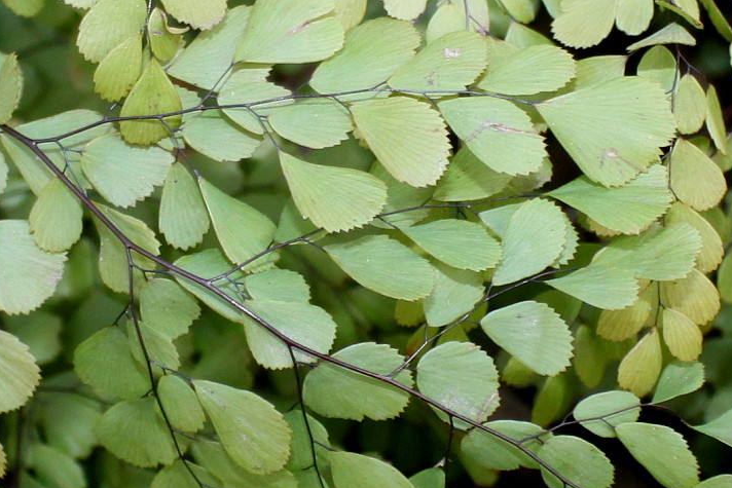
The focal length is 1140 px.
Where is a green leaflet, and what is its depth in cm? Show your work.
Location: (612, 127)
Edge pixels: (548, 124), (674, 128)
Size in pixels = sqrt((674 - 548)^2 + (128 - 124)^2) = 126 px
Real size: about 1.8 cm
Distance = focal length * real size / size in pixels = 1140 * 1.8 / 126 = 16.3 cm
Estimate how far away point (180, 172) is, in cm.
17.1
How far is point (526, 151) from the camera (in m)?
0.16
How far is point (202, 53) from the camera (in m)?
0.17
